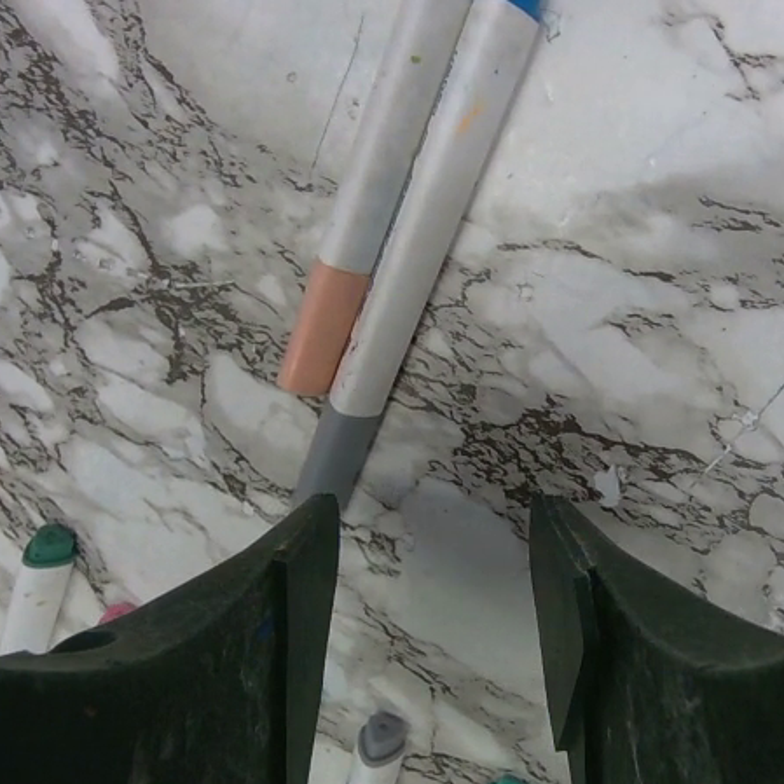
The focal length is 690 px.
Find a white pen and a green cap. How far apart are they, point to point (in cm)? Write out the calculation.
White pen: pixel (379, 755), depth ≈ 17.7 cm
Green cap: pixel (49, 549), depth ≈ 18.7 cm
Difference in the image plane ≈ 10.5 cm
Depth difference = 18.7 - 17.7 = 1.0 cm
Straight-line distance = sqrt(difference in the image plane^2 + depth difference^2) = sqrt(10.5^2 + 1.0^2) = 10.5 cm
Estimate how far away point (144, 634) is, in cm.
7.5
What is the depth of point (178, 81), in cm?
15.2
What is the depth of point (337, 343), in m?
0.151
